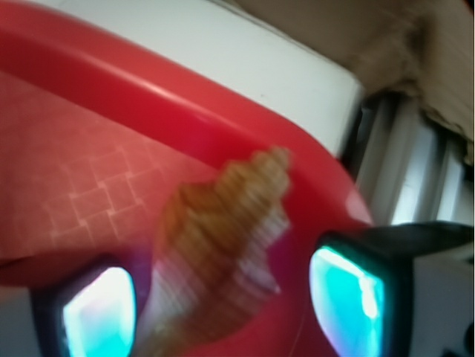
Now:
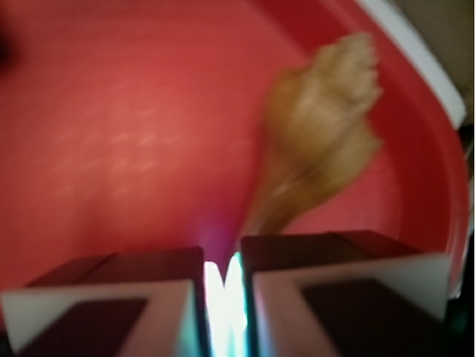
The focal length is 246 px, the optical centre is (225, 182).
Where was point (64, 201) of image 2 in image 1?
out of view
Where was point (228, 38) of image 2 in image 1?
[45, 135]
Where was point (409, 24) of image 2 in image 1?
[254, 22]
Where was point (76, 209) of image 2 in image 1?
out of view
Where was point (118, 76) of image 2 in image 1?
out of view
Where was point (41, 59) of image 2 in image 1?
out of view
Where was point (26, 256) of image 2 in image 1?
out of view
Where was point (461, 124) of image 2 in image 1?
[355, 105]
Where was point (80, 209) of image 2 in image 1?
out of view
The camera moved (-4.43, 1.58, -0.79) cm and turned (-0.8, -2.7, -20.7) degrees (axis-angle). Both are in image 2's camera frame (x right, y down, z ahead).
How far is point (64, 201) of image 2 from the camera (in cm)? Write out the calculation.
Match in image 1: out of view, so can't triangulate
Estimated depth ≈ 7.3 cm
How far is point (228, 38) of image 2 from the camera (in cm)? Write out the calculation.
Match in image 1: (45, 135)
Lens distortion: too large to triangulate
Estimated depth ≈ 8.2 cm
